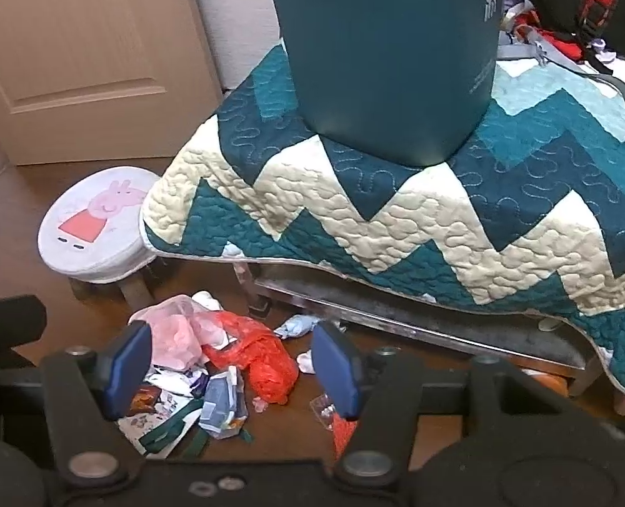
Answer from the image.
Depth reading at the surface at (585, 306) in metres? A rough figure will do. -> Approximately 0.51 m
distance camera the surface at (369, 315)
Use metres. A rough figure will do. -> Approximately 0.70 m
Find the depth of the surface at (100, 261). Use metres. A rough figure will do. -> Approximately 0.74 m
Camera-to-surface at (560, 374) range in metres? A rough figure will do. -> Approximately 0.62 m
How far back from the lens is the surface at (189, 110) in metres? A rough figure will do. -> Approximately 1.07 m
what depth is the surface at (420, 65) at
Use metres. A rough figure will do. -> Approximately 0.38 m
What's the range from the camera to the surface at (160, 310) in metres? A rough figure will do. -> Approximately 0.70 m
